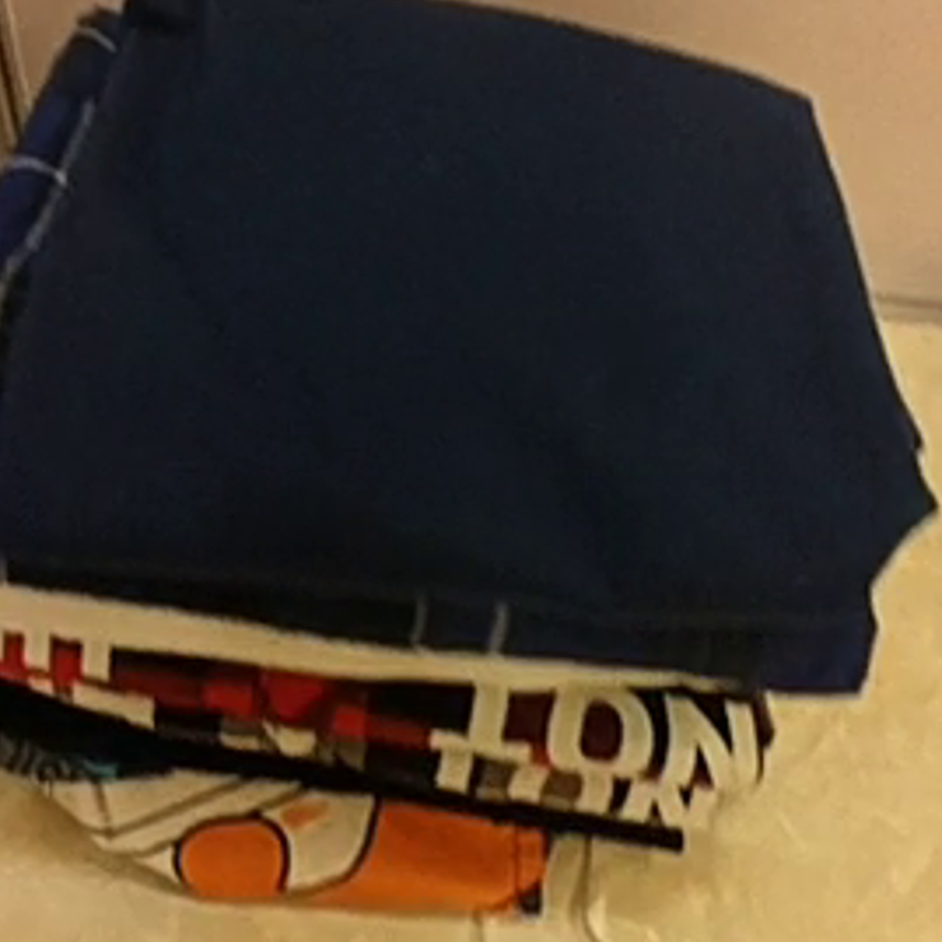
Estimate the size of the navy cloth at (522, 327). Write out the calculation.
True size ≈ 22.5 cm
Edges: (44, 249), (894, 389)
Apparent size = √((894 − 44)² + (389 − 249)²) = 861 px
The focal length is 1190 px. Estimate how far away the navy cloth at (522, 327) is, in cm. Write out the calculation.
Depth = focal length × true size / apparent size = 1190 × 22.5 / 861 = 31.1 cm
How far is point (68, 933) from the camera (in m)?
0.383
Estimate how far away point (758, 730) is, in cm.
38.2
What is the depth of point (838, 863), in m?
0.430
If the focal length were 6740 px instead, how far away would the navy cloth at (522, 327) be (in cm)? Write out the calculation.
Depth = focal length × true size / apparent size = 6740 × 22.5 / 861 = 176.1 cm
